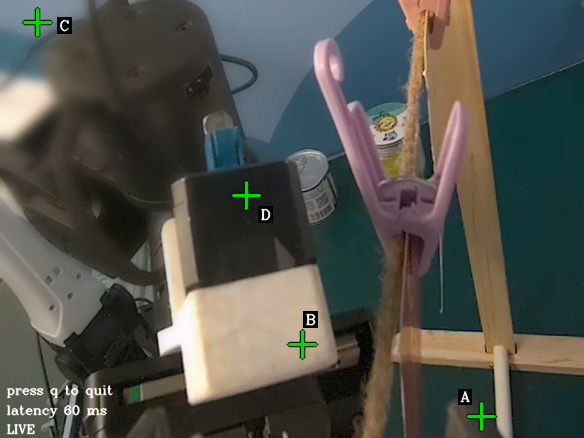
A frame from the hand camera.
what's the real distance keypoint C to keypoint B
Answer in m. 0.741 metres
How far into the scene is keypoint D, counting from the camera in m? 0.141 metres
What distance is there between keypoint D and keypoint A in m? 0.070 metres
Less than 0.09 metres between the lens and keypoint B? no
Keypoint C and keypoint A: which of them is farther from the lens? keypoint C
